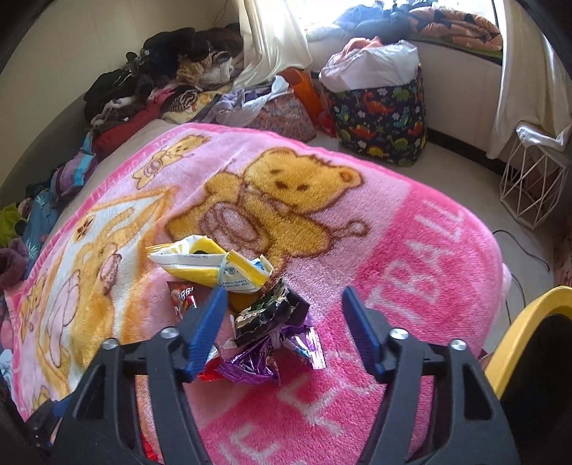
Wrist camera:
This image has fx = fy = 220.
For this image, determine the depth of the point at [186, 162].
I'd estimate 379 mm.
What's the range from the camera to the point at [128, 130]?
I'd say 1012 mm.
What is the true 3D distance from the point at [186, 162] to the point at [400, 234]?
~383 mm
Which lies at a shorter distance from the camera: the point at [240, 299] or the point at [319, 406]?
The point at [319, 406] is in front.
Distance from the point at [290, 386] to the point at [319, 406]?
Estimated: 25 mm.
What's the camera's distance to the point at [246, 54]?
The point at [246, 54] sits about 1173 mm away.
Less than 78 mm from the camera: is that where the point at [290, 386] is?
no
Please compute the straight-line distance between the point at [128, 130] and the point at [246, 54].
Just about 972 mm.
